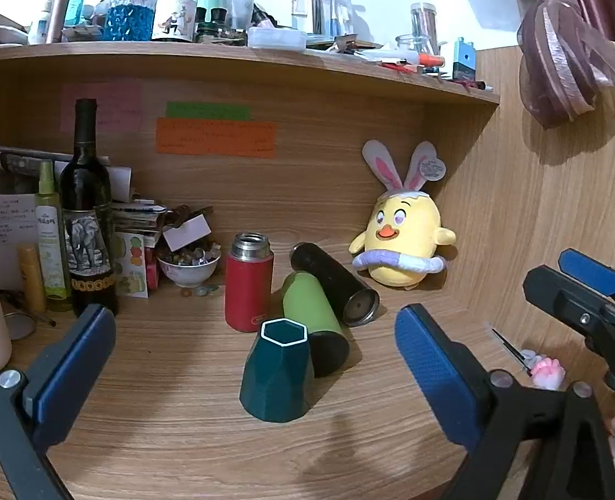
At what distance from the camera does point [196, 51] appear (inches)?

It's roughly 11.8 inches from the lens.

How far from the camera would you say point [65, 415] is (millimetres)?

I'd estimate 63 millimetres.

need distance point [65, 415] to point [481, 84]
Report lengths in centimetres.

58.8 centimetres or so.

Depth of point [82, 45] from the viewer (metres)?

Roughly 0.252 metres from the viewpoint.

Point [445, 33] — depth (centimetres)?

Estimated at 57.4 centimetres.

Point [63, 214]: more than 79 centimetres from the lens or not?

no

